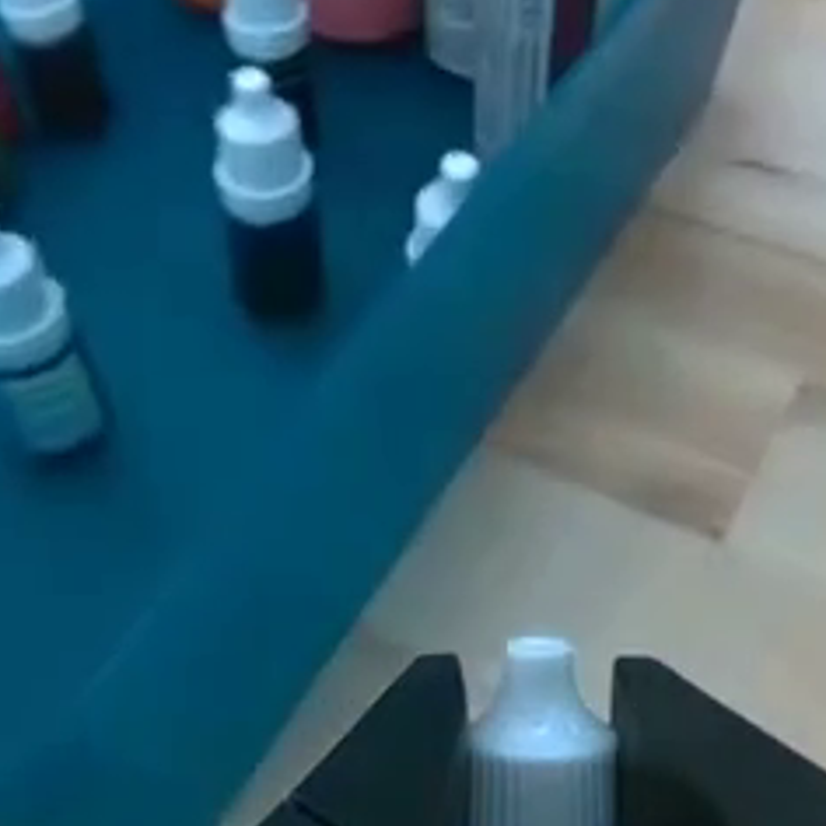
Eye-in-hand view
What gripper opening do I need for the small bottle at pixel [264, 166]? The small bottle at pixel [264, 166]: about 1.7 centimeters.
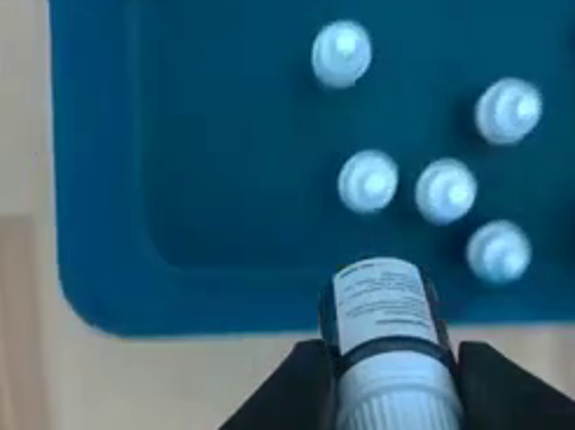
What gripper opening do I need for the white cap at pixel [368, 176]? The white cap at pixel [368, 176]: about 1.8 centimeters.
